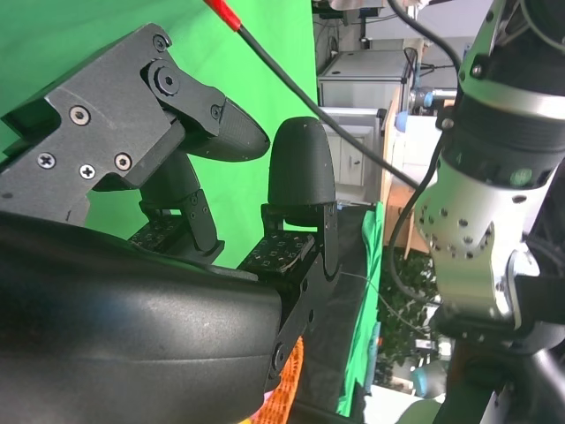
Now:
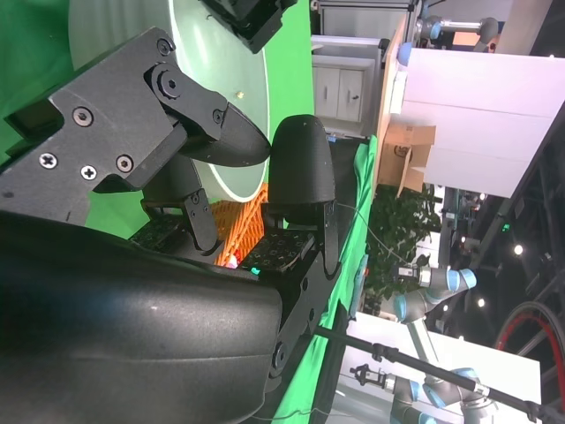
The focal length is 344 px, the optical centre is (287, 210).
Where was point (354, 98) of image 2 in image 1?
[356, 163]
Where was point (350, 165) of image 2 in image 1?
[358, 233]
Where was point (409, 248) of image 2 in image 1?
[419, 309]
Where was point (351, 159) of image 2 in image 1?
[359, 226]
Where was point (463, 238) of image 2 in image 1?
hidden
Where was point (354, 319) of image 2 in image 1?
[369, 394]
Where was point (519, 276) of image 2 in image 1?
hidden
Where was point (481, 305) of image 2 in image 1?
hidden
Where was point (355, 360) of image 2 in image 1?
out of view
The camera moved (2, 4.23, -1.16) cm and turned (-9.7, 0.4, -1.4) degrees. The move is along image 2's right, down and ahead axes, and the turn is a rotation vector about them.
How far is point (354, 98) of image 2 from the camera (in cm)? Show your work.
In image 1: (356, 163)
Lens distortion: small
Corrected for the turn = (356, 163) rotated by (9.7, -0.4, 1.4) degrees = (358, 104)
Shift in y = 104 - 98 = 6 px, too small to triangulate
Depth by eye ≈ 216.7 cm
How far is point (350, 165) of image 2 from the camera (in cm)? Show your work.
In image 1: (358, 233)
Lens distortion: small
Corrected for the turn = (358, 233) rotated by (9.7, -0.4, 1.4) degrees = (356, 176)
Shift in y = 176 - 165 = 11 px
Pixels from centre = 176 - 210 = -34 px
Depth = (focal length * move down - pixels from centre * move ahead) / shift = (344 * 4.23 - (-34) * (-1.16)) / 11 = (1455.12 - 39.44) / 11 = 1415.68 / 11 = 128.7 cm
